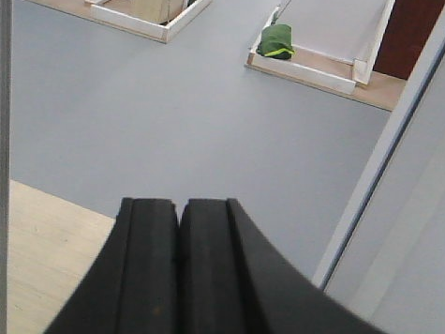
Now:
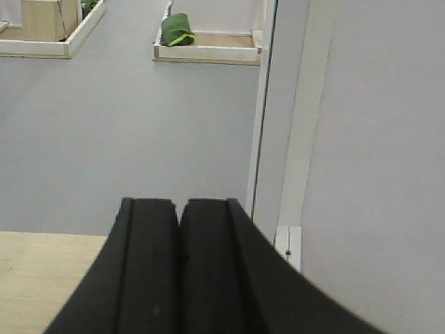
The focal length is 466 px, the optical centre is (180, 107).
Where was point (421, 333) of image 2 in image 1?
out of view
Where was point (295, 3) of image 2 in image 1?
[430, 139]
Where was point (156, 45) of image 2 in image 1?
[252, 52]
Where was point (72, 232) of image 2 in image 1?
hidden
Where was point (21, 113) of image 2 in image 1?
[109, 87]
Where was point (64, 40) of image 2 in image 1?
[165, 24]
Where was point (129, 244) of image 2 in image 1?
on the gripper
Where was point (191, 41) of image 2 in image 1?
[288, 57]
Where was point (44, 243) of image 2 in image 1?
[100, 225]
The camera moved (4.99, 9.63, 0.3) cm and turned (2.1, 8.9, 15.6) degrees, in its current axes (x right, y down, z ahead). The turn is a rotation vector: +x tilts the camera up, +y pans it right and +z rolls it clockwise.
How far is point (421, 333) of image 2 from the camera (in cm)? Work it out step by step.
Match in image 1: out of view, so can't triangulate
Depth ≈ 64.9 cm
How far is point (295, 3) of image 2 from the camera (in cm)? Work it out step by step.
Match in image 1: (430, 139)
Lens distortion: small
Corrected for the turn = (430, 139) rotated by (-2.1, -8.9, -15.6) degrees = (346, 99)
Shift in y = 99 - 3 = 96 px
Pixels from centre = 99 - 107 = -8 px
Depth = (focal length * move down - pixels from centre * move ahead) / shift = (466 * 9.63 - (-8) * 0.3) / 96 = (4487.58 - (-2.4)) / 96 = 4489.98 / 96 = 46.8 cm
